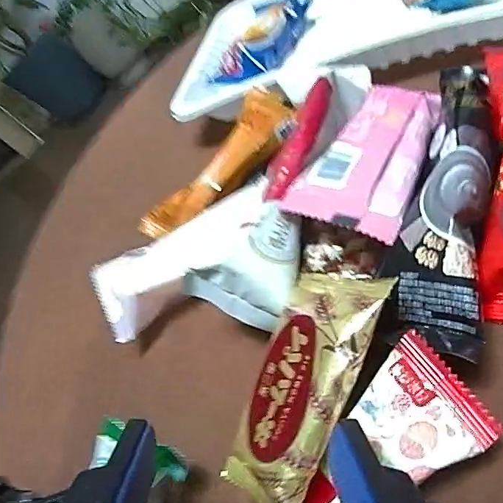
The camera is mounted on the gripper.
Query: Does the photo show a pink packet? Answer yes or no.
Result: yes
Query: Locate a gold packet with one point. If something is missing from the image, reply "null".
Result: (304, 393)
